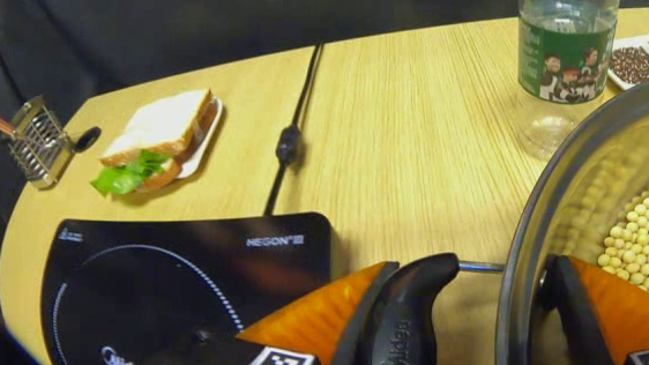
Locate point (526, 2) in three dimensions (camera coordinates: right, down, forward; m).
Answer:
(0.104, -0.110, 0.154)

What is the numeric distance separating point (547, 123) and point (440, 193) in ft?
0.286

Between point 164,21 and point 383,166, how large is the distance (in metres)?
0.471

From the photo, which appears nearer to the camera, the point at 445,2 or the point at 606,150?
the point at 606,150

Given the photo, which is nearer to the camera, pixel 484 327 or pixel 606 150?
pixel 606 150

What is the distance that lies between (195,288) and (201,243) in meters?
0.031

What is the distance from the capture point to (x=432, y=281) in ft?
0.415

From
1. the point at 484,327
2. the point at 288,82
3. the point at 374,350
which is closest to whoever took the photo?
the point at 374,350

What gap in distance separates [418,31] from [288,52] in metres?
0.169

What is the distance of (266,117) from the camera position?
0.352 metres

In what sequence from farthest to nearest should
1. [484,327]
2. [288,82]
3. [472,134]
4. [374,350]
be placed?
[288,82] > [472,134] > [484,327] > [374,350]

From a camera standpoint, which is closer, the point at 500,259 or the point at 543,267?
the point at 543,267

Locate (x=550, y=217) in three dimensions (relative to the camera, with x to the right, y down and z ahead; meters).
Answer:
(0.077, 0.017, 0.112)

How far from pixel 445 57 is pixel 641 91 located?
0.247 metres

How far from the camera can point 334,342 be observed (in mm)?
97

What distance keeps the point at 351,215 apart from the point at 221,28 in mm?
420

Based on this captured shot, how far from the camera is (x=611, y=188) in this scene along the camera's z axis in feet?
0.456

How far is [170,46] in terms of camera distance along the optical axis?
0.546 metres

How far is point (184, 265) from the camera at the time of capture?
19.8cm

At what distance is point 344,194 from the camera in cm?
25.8

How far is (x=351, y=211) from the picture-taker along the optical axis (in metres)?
0.246

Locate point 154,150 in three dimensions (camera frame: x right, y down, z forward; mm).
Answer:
(-157, -21, 309)

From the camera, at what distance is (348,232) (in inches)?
9.30
